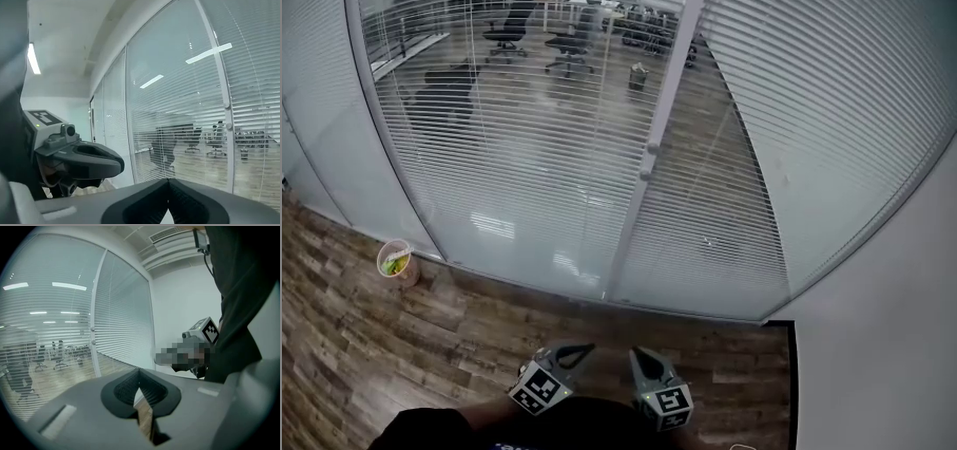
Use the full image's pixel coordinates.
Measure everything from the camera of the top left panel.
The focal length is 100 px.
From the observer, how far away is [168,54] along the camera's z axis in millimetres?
614

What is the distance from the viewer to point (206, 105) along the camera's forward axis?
386mm

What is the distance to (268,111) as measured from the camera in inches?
7.11

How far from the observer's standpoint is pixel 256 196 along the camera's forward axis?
0.144 metres

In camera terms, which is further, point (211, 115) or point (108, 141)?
point (108, 141)

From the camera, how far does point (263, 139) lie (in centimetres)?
18.1

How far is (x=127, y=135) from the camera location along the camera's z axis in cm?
94.7

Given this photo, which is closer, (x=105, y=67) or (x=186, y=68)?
(x=186, y=68)

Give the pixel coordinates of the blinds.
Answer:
[276,102]

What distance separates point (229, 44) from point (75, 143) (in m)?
0.607

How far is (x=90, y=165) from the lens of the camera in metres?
0.134

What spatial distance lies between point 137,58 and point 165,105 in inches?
22.77

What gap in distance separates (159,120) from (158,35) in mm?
640

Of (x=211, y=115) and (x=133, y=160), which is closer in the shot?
(x=211, y=115)

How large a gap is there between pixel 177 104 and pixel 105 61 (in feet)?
6.174

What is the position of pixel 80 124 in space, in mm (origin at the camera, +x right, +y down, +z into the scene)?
(-1564, 278, 2740)

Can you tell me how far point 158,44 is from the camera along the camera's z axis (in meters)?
0.713

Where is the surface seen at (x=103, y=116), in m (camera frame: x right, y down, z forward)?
(-0.552, 0.054, 1.640)
